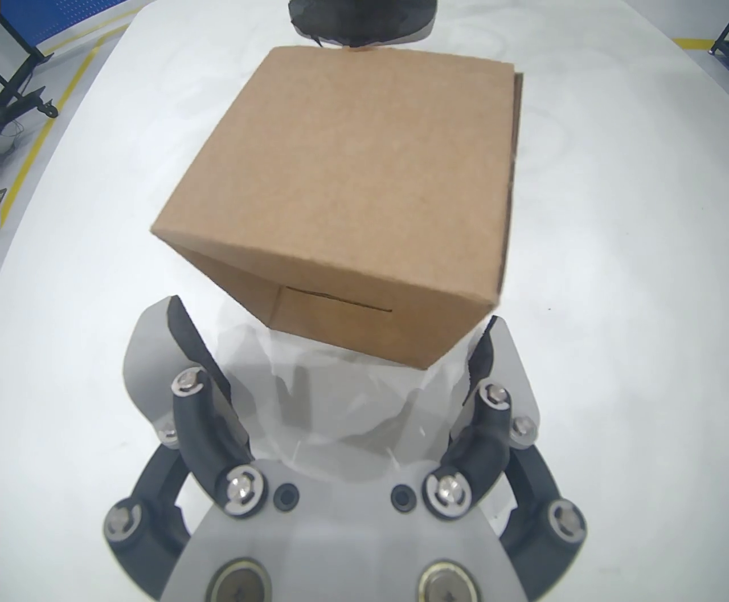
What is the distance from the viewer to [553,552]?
0.056 meters

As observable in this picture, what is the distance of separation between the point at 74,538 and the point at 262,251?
0.548 ft

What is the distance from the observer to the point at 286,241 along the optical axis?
0.062 metres

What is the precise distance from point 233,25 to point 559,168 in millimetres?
351

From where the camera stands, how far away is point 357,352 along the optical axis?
0.129 meters

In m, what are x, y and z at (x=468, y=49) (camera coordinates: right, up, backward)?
(0.102, 0.217, -0.216)

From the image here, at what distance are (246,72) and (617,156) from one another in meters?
0.294

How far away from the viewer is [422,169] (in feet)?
0.219

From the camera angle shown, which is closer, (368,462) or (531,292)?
(368,462)

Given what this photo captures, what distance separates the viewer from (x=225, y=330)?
0.461ft

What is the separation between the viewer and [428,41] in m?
0.225

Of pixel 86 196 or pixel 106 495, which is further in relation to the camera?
pixel 86 196

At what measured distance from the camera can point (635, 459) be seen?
0.326ft

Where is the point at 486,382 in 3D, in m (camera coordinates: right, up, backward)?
(0.043, -0.024, -0.085)

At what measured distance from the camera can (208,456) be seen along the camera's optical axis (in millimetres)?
64

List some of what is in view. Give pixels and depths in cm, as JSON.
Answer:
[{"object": "carton", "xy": [353, 187], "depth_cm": 6.6}]

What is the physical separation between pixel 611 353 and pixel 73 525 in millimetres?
261

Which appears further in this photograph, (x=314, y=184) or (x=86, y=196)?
(x=86, y=196)
